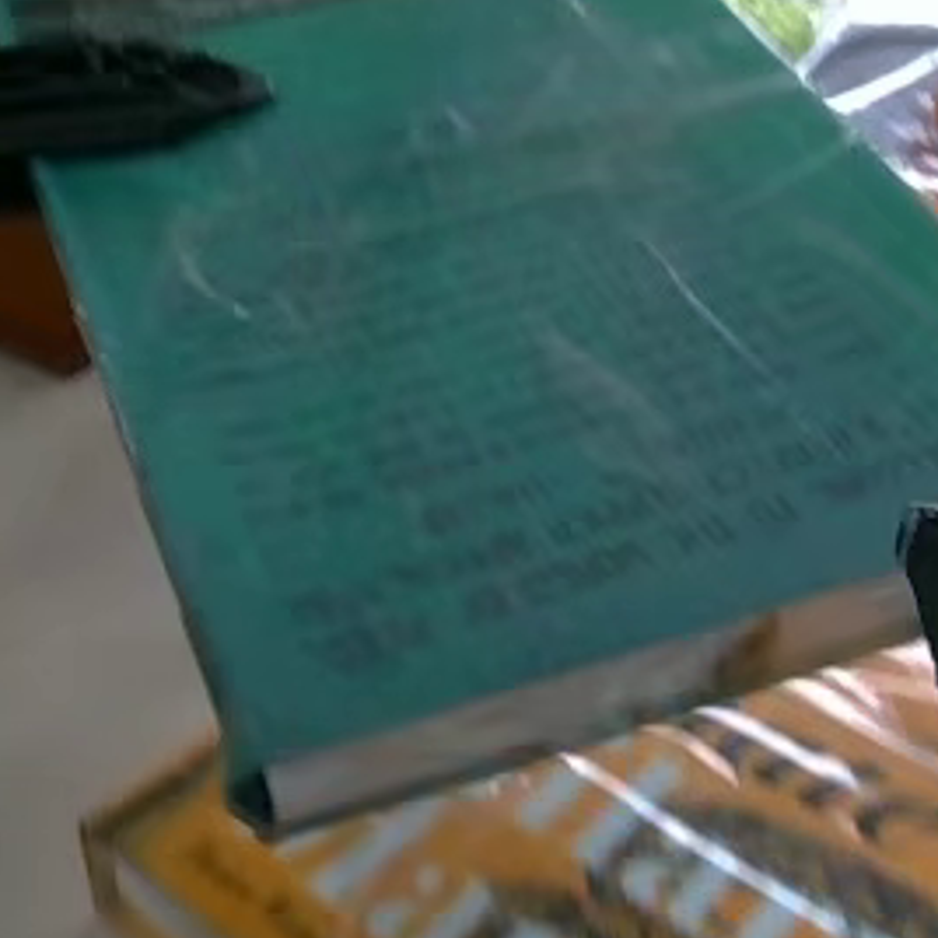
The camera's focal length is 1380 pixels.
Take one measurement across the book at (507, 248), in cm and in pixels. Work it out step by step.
Actual span ≈ 14.9 cm
Opposite edges: (107, 378), (853, 137)
Span in the image = √((853 - 107)² + (378 - 137)²) = 784 px
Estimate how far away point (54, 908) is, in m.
0.289
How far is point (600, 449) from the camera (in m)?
0.213
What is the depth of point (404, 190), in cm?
26.4
